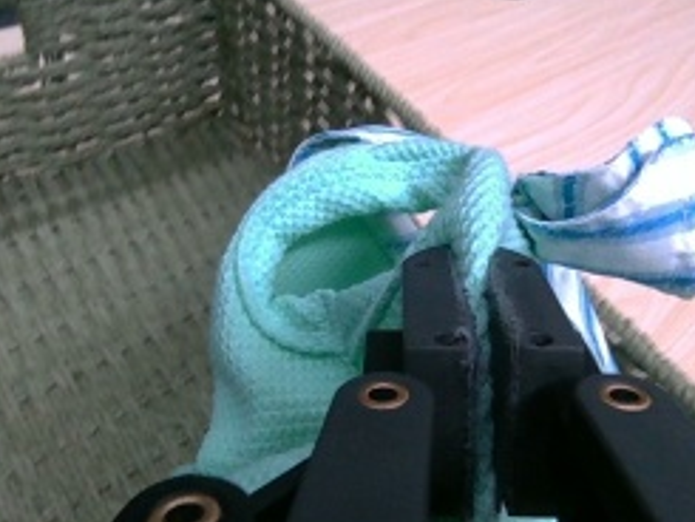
What's the camera depth reading for the blue-and-white striped cloth @ (645, 208), in millimeters? Format: JSON
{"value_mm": 103}
Between the blue-and-white striped cloth @ (645, 208) and the spot at (214, 214), how far is it, in millimeters? Format: JSON
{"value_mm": 251}
Give me the depth of the spot at (563, 72). In millimeters, please. Format: JSON
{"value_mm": 452}
For this image, determine the depth of the spot at (418, 168). In millimeters, please. Format: JSON
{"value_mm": 151}
What's the depth of the spot at (197, 483) in this frame, in millimeters? Format: JSON
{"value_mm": 62}
Which is the closer of the two, the spot at (588, 441) or the spot at (214, 214)? Format: JSON
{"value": "spot at (588, 441)"}
The spot at (265, 350) vs the spot at (387, 41), which is nearer the lens? Format: JSON
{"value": "spot at (265, 350)"}
